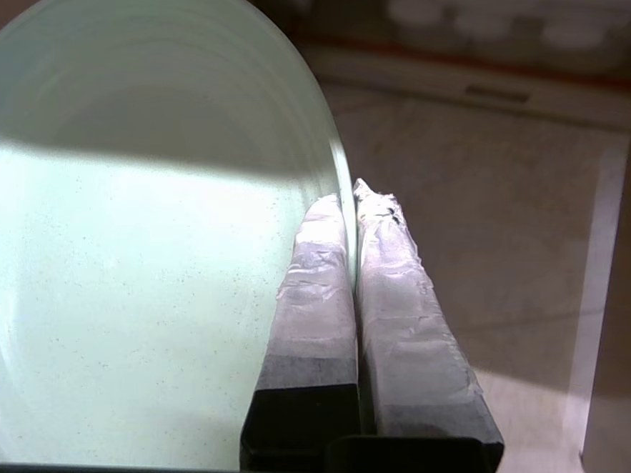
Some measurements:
**Question:** Checking: how far is the dish seen at (89, 257) from my camera right now? No need to be exact.
**Answer:** About 18 centimetres

**Question:** Please tell me the depth of the surface at (462, 234) as seen from the camera. No need to be exact.
**Answer:** About 64 centimetres

**Question:** Check whether the distance from the camera to the surface at (148, 223) is below 12 centimetres. (Y/N)
**Answer:** N

